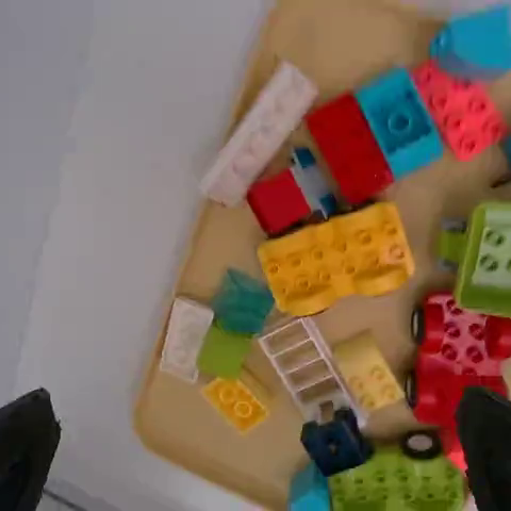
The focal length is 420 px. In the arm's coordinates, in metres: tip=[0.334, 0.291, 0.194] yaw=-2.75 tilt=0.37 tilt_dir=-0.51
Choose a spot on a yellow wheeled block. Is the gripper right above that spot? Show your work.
Yellow wheeled block: pixel (338, 259)
Going straight down, the gripper lands at: (324, 264)
Gap right in the image ≈ 0.009 m
Gap up in the image ≈ 0.003 m
Image right, in the arm's axes = (cos(yaw), sin(yaw)) = (cos(-2.75), sin(-2.75)) = (-0.924, -0.382)
Image up, in the arm's axes = (-sin(yaw), cos(yaw)) = (0.382, -0.924)
Move = gap right · image right + gap up · image up = 0.009 · (-0.924, -0.382) + 0.003 · (0.382, -0.924) = (-0.007, -0.006) m
New position = tip + move = (0.334, 0.291) + (-0.007, -0.006) = (0.327, 0.285) m
Length of the move = √((-0.007)² + (-0.006)²) = 0.009 m
Lined up (within 0.02 m)? 0.009 < 0.02, so yes
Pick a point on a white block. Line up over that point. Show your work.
White block: pixel (260, 132)
Going straight down, the gripper lands at: (324, 264)
Gap right in the image ≈ -0.043 m
Gap up in the image ≈ 0.086 m
Image right, in the arm's axes = (cos(yaw), sin(yaw)) = (cos(-2.75), sin(-2.75)) = (-0.924, -0.382)
Image up, in the arm's axes = (-sin(yaw), cos(yaw)) = (0.382, -0.924)
Move = gap right · image right + gap up · image up = -0.043 · (-0.924, -0.382) + 0.086 · (0.382, -0.924) = (0.073, -0.063) m
New position = tip + move = (0.334, 0.291) + (0.073, -0.063) = (0.407, 0.228) m
Length of the move = √(0.073² + (-0.063)²) = 0.096 m
Lined up before moving (within 0.02 m)? 0.096 ≥ 0.02, so no
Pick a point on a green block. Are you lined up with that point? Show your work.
Green block: pixel (224, 352)
Going straight down, the gripper lands at: (324, 264)
Gap right in the image ≈ -0.074 m
Gap up in the image ≈ -0.071 m
Image right, in the arm's axes = (cos(yaw), sin(yaw)) = (cos(-2.75), sin(-2.75)) = (-0.924, -0.382)
Image up, in the arm's axes = (-sin(yaw), cos(yaw)) = (0.382, -0.924)
Move = gap right · image right + gap up · image up = -0.074 · (-0.924, -0.382) + (-0.071) · (0.382, -0.924) = (0.041, 0.094) m
New position = tip + move = (0.334, 0.291) + (0.041, 0.094) = (0.375, 0.385) m
Length of the move = √(0.041² + 0.094²) = 0.103 m
Lined up (within 0.02 m)? 0.103 ≥ 0.02, so no
